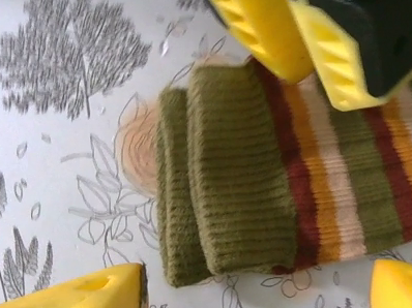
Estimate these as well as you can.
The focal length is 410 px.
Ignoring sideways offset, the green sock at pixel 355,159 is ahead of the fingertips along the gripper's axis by 3.1 in.
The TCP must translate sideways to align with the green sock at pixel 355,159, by 1.6 in right.
